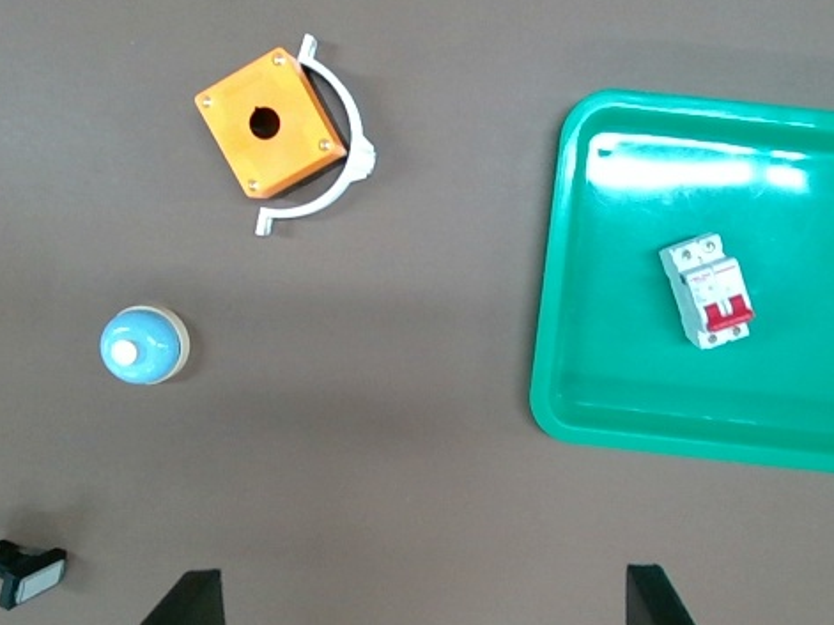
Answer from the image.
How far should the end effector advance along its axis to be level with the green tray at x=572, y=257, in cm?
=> Roughly 36.8 centimetres
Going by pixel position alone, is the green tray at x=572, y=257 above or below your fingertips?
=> Above
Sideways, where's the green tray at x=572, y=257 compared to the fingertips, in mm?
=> Right 92 millimetres
